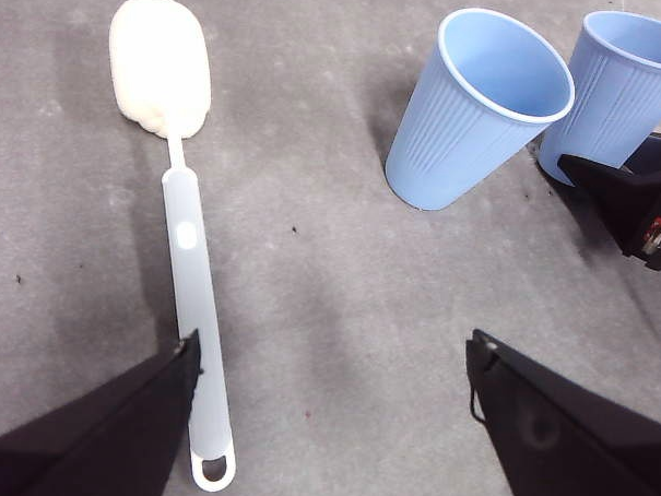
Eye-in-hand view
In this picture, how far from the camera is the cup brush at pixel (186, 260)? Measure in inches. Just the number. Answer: 10.1
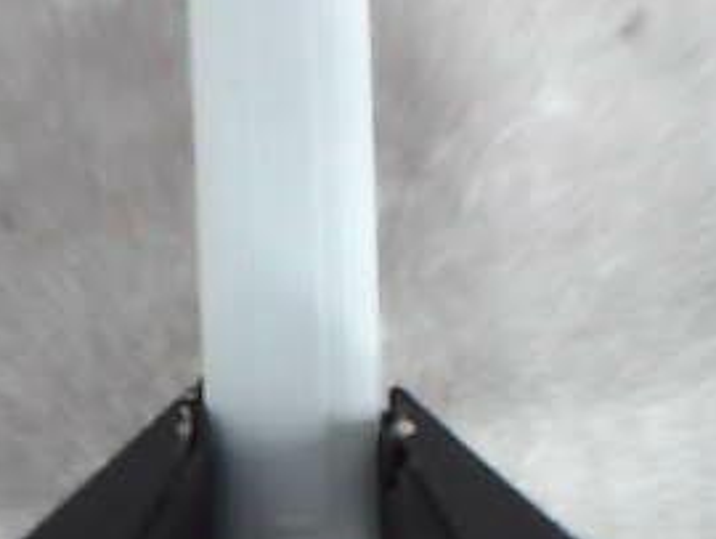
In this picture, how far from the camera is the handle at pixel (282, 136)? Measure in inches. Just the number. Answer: 4.6
